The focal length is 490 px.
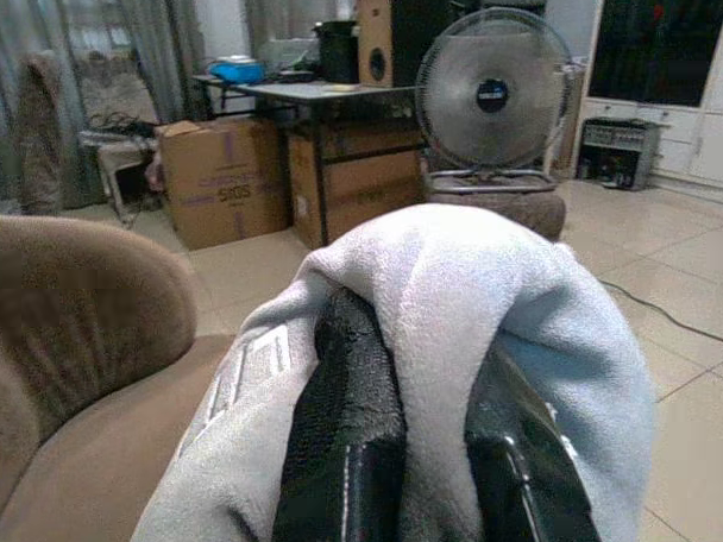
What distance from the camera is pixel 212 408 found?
0.355 ft

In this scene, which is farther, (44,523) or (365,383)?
(44,523)

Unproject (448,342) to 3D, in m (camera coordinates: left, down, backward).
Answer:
(-0.011, 0.009, -0.062)

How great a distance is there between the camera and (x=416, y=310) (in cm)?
6.5

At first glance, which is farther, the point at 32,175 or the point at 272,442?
the point at 32,175

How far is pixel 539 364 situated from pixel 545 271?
0.063 ft

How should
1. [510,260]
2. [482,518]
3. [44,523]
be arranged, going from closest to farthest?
[482,518] → [510,260] → [44,523]

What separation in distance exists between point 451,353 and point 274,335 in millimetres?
65

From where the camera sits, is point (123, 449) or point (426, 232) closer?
point (426, 232)

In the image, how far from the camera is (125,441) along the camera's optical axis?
0.69 meters

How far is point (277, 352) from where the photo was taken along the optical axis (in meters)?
0.11

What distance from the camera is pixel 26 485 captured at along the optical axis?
25.50 inches

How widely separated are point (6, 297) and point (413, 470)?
0.81 meters

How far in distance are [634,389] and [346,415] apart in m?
0.07

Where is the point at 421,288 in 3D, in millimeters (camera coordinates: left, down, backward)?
(-8, 2, -67)

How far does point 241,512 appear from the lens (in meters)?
0.07

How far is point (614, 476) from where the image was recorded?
0.306 feet

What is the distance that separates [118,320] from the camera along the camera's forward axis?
0.80 metres

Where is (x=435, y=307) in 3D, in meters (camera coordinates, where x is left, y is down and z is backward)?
(-0.010, 0.005, -0.065)

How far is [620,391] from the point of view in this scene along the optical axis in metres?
0.10

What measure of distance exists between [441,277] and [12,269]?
817 millimetres

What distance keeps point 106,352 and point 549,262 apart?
83.8cm

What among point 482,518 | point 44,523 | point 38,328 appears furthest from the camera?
point 38,328
